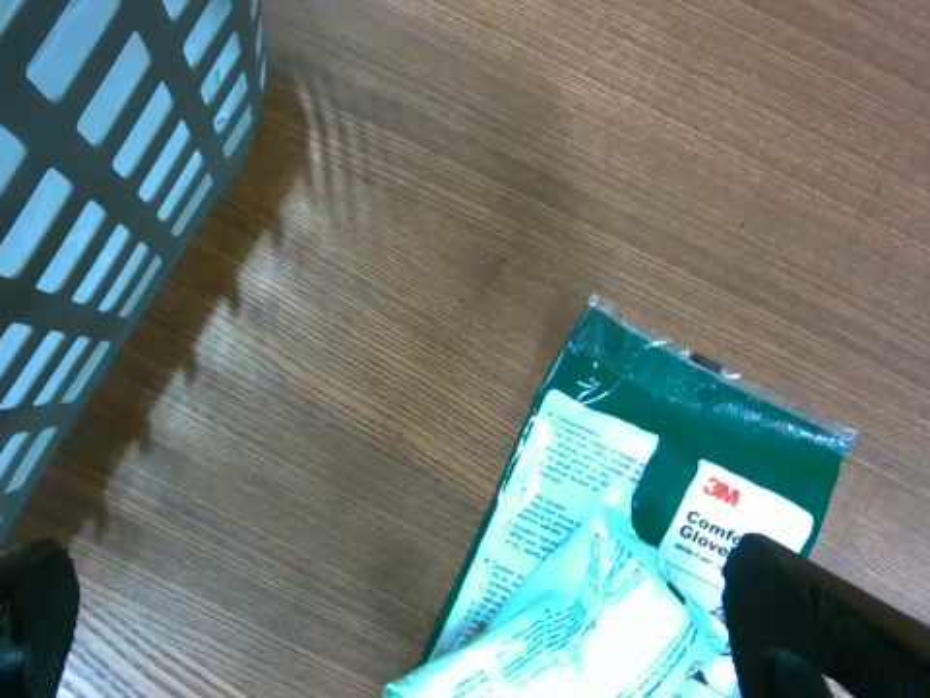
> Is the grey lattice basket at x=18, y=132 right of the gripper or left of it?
Left, I think.
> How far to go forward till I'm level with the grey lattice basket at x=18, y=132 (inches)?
Close to 2.2 inches.
